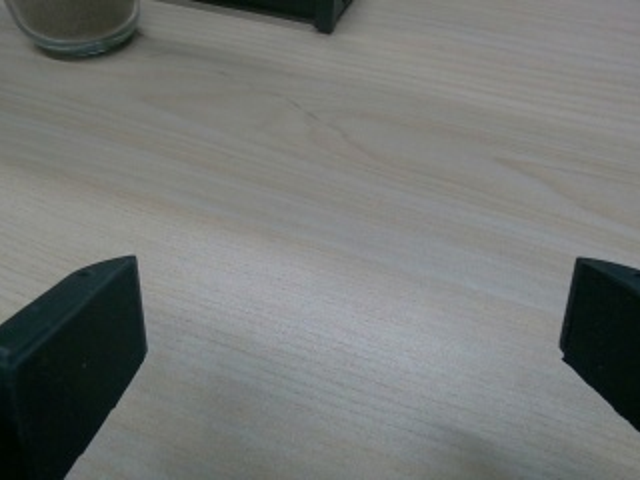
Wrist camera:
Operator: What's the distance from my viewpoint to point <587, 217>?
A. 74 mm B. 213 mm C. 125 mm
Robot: B
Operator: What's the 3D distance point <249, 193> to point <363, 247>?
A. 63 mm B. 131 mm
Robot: A
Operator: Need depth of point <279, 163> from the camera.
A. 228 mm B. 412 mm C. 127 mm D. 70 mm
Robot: A
